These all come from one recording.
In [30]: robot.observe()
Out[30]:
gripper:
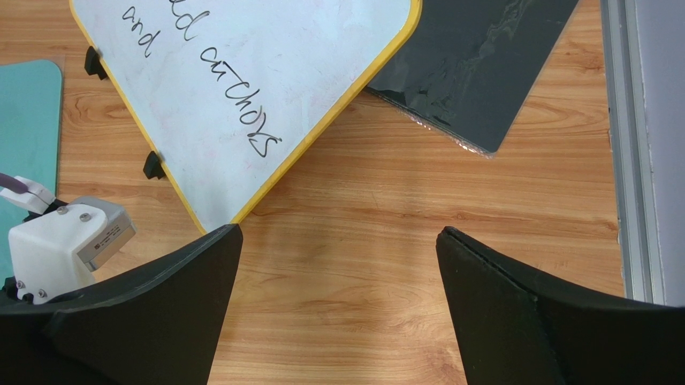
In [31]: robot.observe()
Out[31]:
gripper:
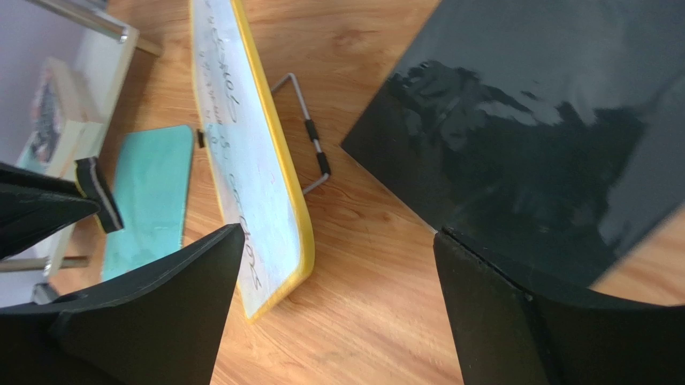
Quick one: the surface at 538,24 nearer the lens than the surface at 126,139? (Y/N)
Y

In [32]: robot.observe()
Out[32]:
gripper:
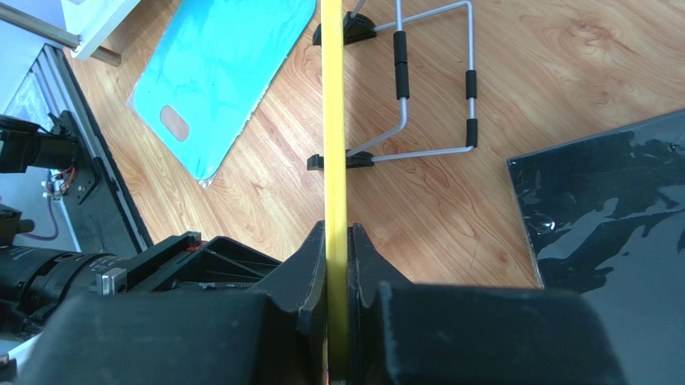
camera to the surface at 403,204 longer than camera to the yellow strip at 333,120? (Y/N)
Y

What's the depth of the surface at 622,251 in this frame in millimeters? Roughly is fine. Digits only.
265

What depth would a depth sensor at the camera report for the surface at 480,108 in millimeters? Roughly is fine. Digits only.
331

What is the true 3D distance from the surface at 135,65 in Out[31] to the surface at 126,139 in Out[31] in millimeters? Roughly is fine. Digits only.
155

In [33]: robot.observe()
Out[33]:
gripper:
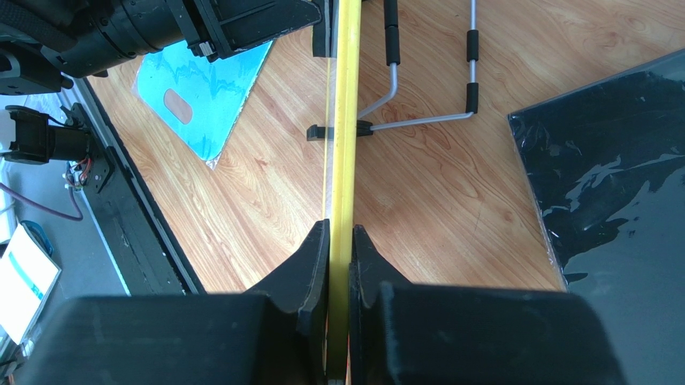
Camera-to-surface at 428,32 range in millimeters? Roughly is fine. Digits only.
339

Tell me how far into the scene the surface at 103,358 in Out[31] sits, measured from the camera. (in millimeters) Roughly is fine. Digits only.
64

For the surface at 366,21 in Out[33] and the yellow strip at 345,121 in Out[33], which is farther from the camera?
surface at 366,21 in Out[33]

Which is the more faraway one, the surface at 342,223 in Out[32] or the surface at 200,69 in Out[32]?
surface at 200,69 in Out[32]

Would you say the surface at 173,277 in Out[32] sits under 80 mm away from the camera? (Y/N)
N

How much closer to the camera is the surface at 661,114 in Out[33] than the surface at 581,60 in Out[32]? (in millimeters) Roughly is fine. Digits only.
55

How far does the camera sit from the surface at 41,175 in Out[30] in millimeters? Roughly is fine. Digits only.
394

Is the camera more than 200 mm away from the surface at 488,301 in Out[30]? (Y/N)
N

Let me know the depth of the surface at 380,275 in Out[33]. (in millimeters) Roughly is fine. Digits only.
89

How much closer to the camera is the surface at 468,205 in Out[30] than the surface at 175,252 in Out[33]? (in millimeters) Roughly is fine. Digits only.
198

